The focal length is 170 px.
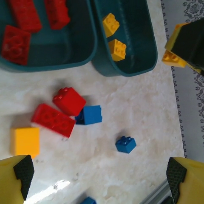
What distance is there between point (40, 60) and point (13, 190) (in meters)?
0.232

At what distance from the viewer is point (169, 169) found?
0.092 m

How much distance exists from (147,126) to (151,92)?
10.0 cm

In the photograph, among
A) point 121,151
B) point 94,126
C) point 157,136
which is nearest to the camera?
point 94,126

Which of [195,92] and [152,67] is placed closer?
[152,67]

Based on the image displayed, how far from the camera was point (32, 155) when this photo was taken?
225 mm

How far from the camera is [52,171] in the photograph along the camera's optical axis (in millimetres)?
272

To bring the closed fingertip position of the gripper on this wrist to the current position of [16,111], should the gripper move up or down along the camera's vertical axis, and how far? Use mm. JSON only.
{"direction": "up", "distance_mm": 22}

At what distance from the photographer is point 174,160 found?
8.6cm

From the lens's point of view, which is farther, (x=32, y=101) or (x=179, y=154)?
(x=179, y=154)

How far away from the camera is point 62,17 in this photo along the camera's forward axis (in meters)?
0.269

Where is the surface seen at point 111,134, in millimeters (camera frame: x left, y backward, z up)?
(-20, -365, -70)

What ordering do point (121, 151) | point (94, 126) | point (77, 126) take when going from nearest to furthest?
point (77, 126) → point (94, 126) → point (121, 151)

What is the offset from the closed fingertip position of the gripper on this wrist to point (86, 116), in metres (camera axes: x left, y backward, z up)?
(0.026, -0.194, 0.010)

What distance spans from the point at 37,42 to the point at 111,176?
29.8cm

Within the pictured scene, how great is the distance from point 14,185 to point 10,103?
0.632 feet

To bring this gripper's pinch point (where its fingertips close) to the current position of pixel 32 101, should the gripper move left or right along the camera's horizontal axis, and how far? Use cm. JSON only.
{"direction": "left", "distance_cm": 10.8}

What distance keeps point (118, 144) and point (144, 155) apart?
0.116 m

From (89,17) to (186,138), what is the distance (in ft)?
1.940

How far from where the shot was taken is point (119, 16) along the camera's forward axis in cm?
41.1

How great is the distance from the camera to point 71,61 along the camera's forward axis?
286 millimetres

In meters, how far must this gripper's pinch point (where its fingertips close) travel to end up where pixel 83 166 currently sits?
0.238

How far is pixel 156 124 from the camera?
19.07 inches

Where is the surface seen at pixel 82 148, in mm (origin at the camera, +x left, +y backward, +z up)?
(36, -314, -87)

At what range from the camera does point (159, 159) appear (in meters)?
0.483

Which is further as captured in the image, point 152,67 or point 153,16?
point 153,16

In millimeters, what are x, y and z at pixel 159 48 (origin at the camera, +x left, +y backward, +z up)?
(-183, -534, 171)
